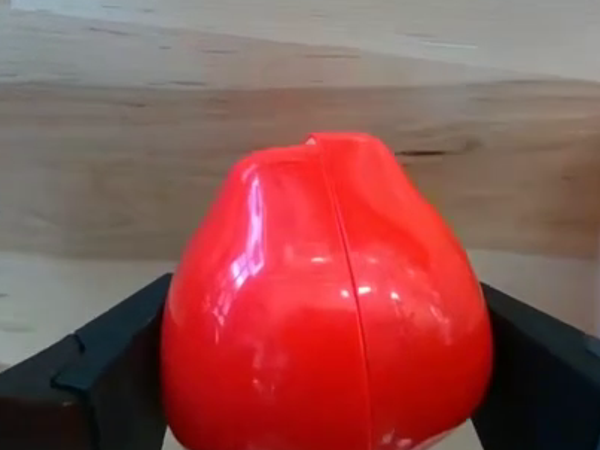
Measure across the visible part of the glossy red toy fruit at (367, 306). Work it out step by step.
Real span ≈ 5.1 cm
Endpoints: (167, 306), (484, 306)
Span in the image = 484 - 167 = 317 px
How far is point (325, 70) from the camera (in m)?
0.11
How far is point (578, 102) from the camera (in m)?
0.11
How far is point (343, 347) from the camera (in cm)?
6.7
